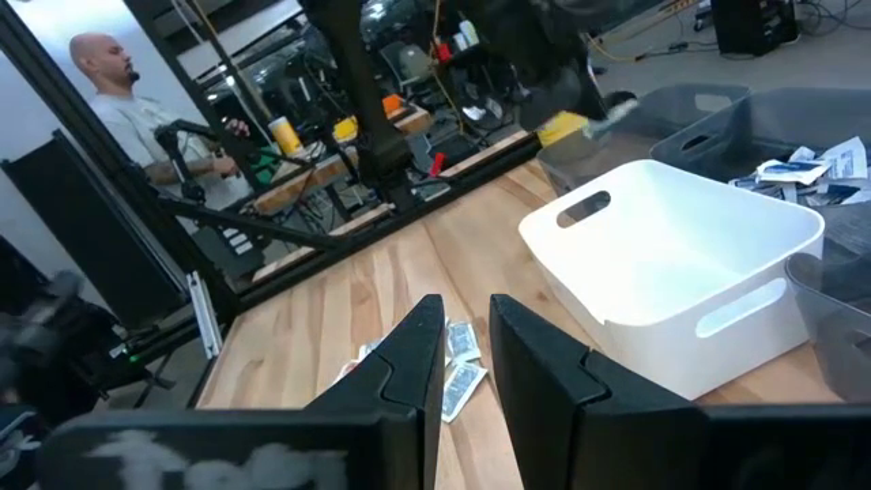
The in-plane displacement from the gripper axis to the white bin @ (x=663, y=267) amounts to 19.2 centimeters to the right and 10.1 centimeters down.
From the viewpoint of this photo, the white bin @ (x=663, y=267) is 39.2 centimeters away.
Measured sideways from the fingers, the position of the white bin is 19.2 centimeters to the right.
